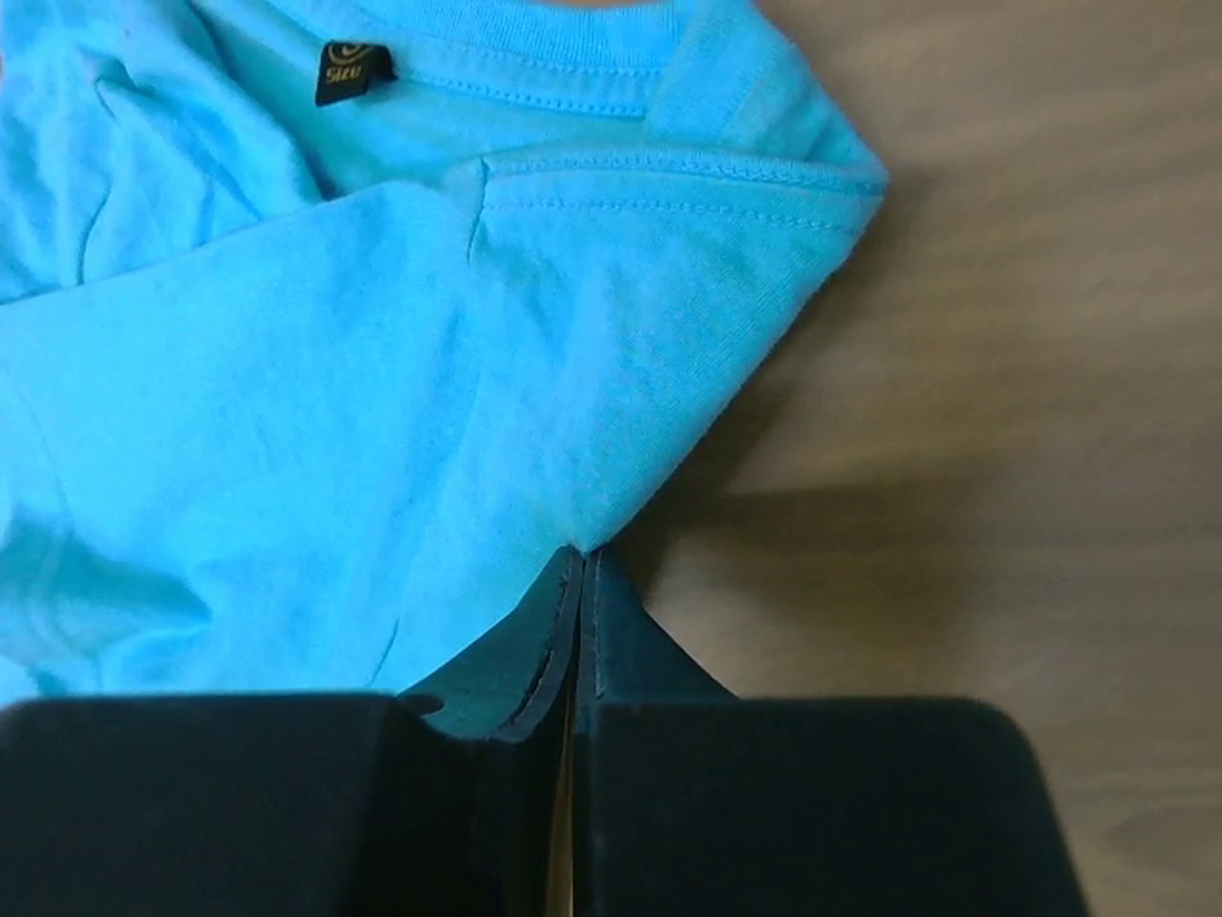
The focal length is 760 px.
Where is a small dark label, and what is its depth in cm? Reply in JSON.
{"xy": [350, 67], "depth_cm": 17.1}
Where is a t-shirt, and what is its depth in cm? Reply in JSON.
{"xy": [367, 352], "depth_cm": 18.2}
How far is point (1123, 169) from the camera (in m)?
0.130
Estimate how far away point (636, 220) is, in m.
0.146
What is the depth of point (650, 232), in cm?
14.5
